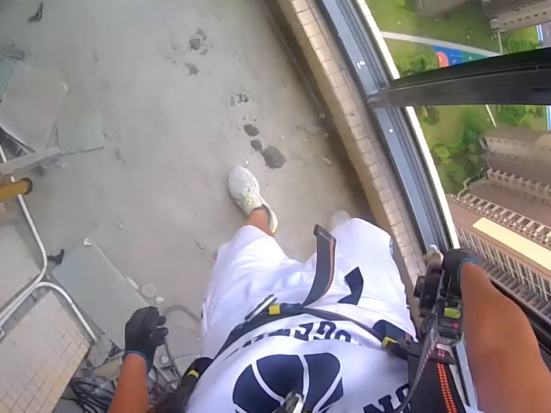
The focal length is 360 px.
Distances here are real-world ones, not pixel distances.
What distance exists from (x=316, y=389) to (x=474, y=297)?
360mm

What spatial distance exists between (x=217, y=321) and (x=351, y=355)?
1.009 ft

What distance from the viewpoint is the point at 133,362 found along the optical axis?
565 millimetres

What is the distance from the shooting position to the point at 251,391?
293 mm

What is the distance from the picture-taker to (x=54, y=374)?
1167 mm

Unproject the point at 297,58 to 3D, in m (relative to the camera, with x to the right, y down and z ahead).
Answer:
(0.078, -0.554, 1.264)

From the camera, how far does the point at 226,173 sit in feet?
4.493

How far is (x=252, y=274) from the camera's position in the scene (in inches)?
25.77

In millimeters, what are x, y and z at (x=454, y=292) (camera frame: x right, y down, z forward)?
(367, 179, 662)

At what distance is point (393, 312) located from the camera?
54.4 centimetres

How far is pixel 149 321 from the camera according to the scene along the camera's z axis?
671 millimetres

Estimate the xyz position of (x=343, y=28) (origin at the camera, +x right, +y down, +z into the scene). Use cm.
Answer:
(21.1, -57.2, 103.5)

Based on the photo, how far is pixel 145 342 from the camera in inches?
25.12

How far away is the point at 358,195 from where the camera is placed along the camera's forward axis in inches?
55.69
